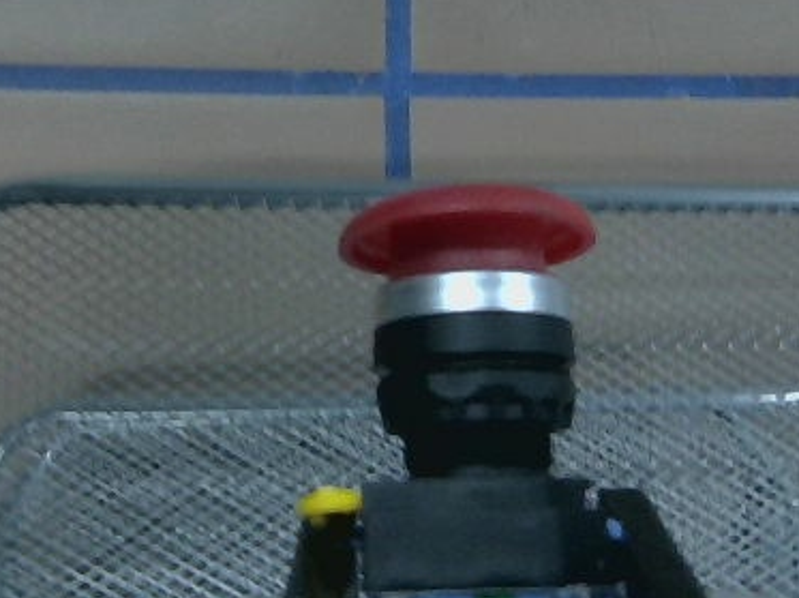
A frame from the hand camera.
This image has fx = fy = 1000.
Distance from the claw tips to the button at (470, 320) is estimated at 39 mm.
